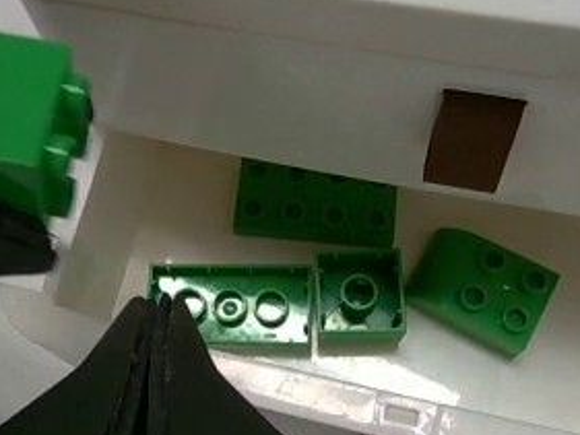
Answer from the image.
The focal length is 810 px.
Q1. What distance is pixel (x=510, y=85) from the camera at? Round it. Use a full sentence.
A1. Relative to the camera, pixel (x=510, y=85) sits at a depth of 8 in.

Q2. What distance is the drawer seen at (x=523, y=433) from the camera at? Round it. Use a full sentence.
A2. Relative to the camera, the drawer seen at (x=523, y=433) sits at a depth of 9 in.

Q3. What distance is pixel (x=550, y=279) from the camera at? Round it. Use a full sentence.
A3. Relative to the camera, pixel (x=550, y=279) sits at a depth of 12 in.

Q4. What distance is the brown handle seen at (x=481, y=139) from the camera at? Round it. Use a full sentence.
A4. Relative to the camera, the brown handle seen at (x=481, y=139) sits at a depth of 8 in.

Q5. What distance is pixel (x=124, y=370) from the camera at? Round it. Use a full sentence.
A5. Relative to the camera, pixel (x=124, y=370) sits at a depth of 4 in.

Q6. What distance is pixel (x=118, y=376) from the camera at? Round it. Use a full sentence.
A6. Relative to the camera, pixel (x=118, y=376) sits at a depth of 4 in.

